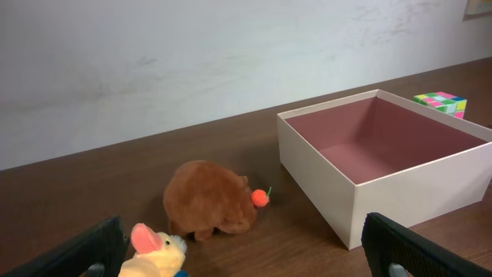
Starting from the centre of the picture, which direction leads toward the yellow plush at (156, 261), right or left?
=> left
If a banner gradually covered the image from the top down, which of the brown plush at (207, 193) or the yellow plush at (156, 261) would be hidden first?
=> the brown plush
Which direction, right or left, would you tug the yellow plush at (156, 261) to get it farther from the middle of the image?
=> left
